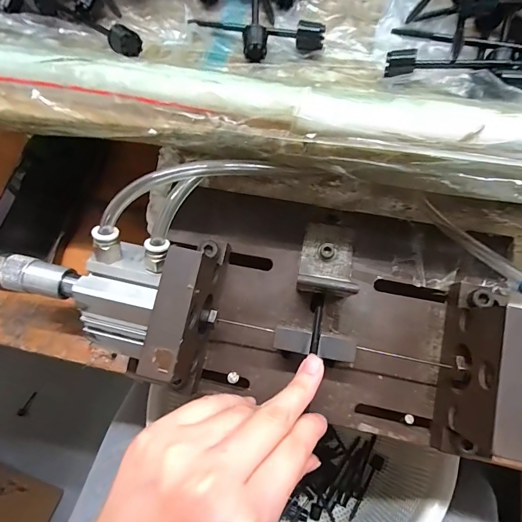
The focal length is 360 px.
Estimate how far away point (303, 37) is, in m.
0.221
